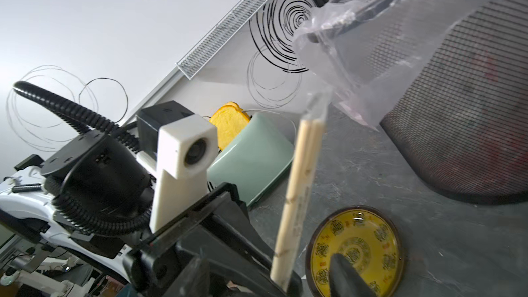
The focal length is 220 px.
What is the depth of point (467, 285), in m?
0.232
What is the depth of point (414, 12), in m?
0.154
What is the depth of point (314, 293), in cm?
31.8
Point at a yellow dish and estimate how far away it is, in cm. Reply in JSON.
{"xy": [355, 246], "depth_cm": 33.8}
